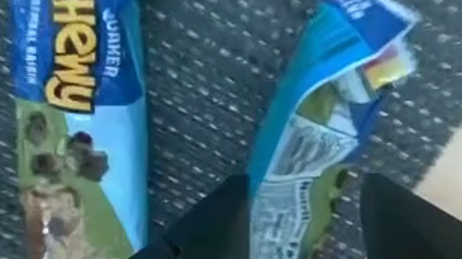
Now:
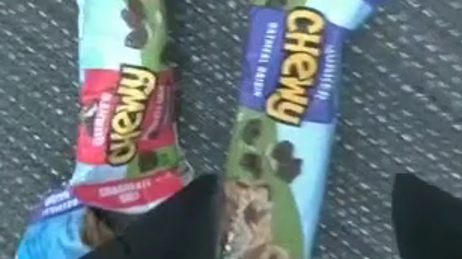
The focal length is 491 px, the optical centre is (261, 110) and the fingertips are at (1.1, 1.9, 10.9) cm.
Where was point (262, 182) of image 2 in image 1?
[63, 187]
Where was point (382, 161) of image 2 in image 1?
[212, 139]
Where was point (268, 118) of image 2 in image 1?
[52, 108]
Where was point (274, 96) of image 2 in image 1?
[54, 81]
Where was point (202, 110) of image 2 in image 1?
out of view
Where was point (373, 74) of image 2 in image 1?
[185, 41]
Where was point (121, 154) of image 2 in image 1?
out of view
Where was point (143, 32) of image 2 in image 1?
out of view
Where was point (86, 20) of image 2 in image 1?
out of view
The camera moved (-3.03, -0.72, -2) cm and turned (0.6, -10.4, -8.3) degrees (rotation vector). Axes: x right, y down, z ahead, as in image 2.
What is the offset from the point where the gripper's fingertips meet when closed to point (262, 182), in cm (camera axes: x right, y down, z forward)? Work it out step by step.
Match in image 1: (63, 187)
Lens distortion: small
Corrected for the turn = (63, 187) rotated by (-0.6, 10.4, 8.3) degrees = (151, 166)
Disparity in x = 151 - 262 = -111 px
Pixels from centre = 151 - 261 = -110 px
Depth = (focal length * move right - pixels from centre * move ahead) / disparity = (491 * (-3.03) - (-110) * (-2)) / (-111) = (-1487.73 - 220) / (-111) = -1707.73 / (-111) = 15.4 cm
Right of the camera = (x - centre x) * depth / focal length = (262 - 261) * 15.4 / 491 = 0.0 cm
Down from the camera = (y - centre y) * depth / focal length = (182 - 110) * 15.4 / 491 = 2.3 cm
From the fingertips = (right, down, depth) - fingertips = (0.0, 2.3, 15.4) - (1.1, 1.9, 10.9) = (-1.1, 0.4, 4.5) cm
Between the fingers? no
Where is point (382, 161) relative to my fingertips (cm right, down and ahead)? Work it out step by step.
Match in image 1: (212, 139)
Lens distortion: small
Corrected for the turn = (212, 139) rotated by (-0.6, 10.4, 8.3) degrees = (297, 143)
Disparity in x = 297 - 382 = -85 px
Pixels from centre = 297 - 261 = 36 px
Depth = (focal length * move right - pixels from centre * move ahead) / disparity = (491 * (-3.03) - 36 * (-2)) / (-85) = (-1487.73 - (-72)) / (-85) = -1415.73 / (-85) = 16.7 cm
Right of the camera = (x - centre x) * depth / focal length = (382 - 261) * 16.7 / 491 = 4.1 cm
Down from the camera = (y - centre y) * depth / focal length = (161 - 110) * 16.7 / 491 = 1.7 cm
From the fingertips = (right, down, depth) - fingertips = (4.1, 1.7, 16.7) - (1.1, 1.9, 10.9) = (3.0, -0.2, 5.8) cm
Between the fingers? no
